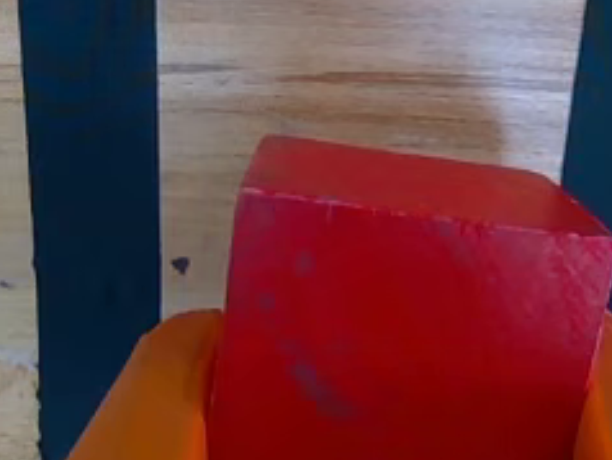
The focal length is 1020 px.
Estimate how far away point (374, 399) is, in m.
0.107
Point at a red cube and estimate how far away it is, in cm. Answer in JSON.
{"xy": [415, 301], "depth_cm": 10.4}
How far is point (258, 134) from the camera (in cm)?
15.3
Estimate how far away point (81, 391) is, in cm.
16.8
